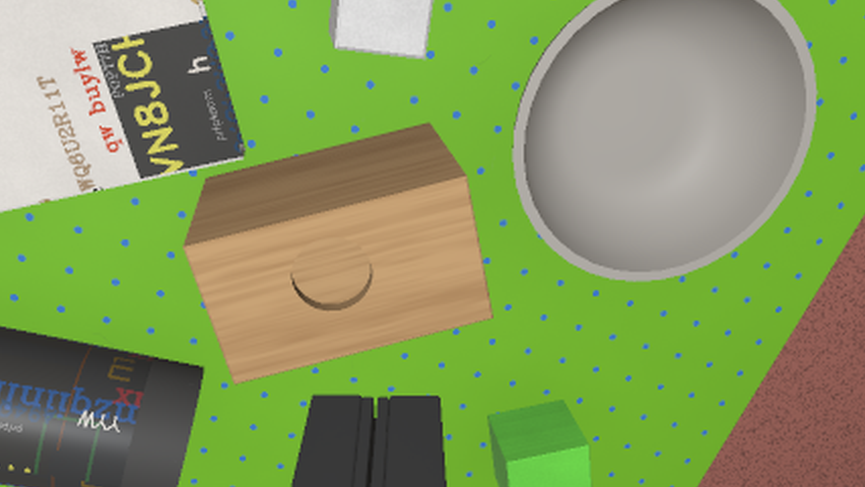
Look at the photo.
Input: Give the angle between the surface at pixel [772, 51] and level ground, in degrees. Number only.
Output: 66
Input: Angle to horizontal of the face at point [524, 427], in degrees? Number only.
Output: 90
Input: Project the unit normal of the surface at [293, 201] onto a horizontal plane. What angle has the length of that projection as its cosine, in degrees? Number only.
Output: 0
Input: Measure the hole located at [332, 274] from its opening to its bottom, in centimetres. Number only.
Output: 0.4
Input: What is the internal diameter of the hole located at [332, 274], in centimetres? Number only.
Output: 1.9
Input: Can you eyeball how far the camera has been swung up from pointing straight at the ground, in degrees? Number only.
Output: 24
